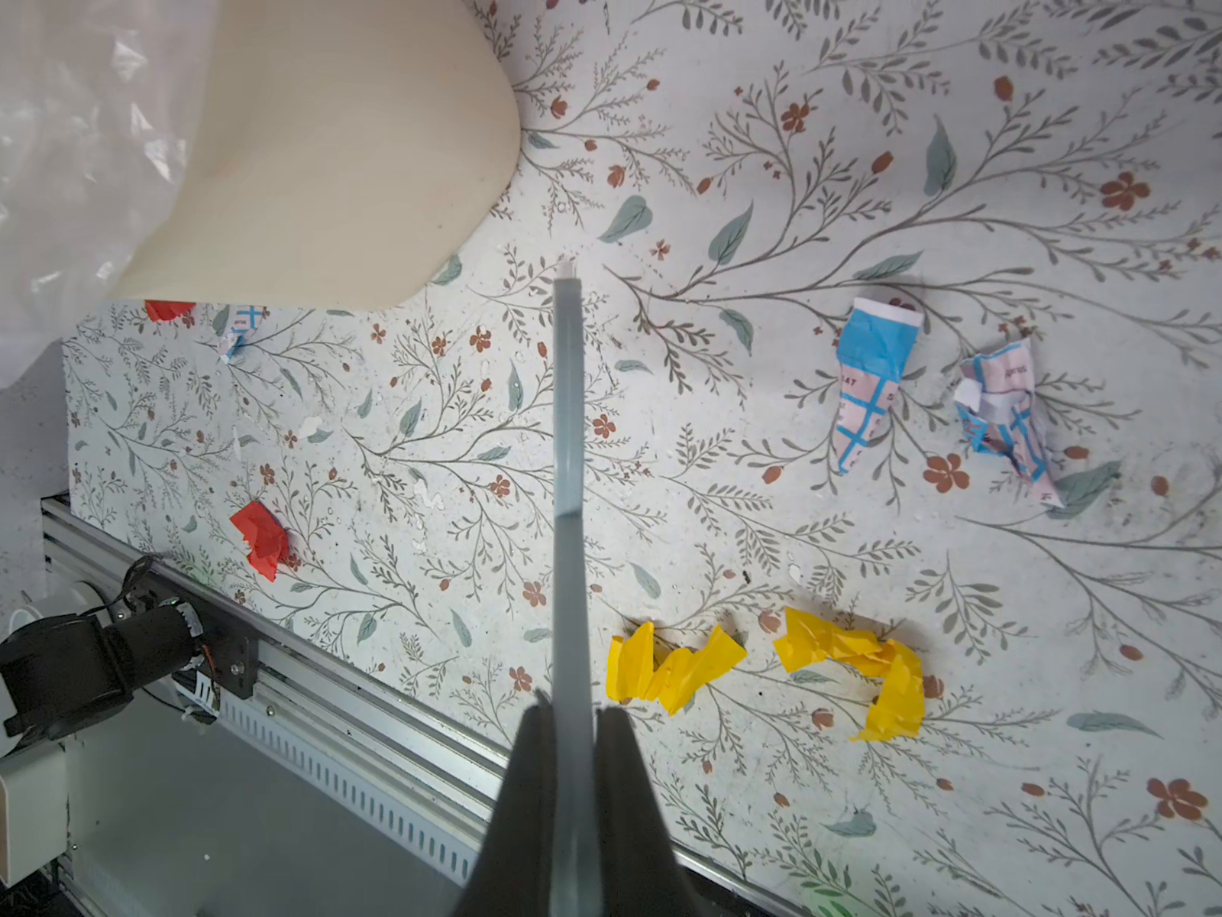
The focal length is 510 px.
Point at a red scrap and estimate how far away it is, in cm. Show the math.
Pixel: (260, 536)
Edge pixels: (240, 510), (281, 564)
Apparent size = sqrt((281 - 240)^2 + (564 - 510)^2) = 68 px
Actual size ≈ 6.1 cm
Distance from the camera = focal length * actual size / apparent size = 510 * 6.1 / 68 = 45.8 cm
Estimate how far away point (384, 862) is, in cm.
45.5
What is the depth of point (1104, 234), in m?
0.217
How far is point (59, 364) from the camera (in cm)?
63.5
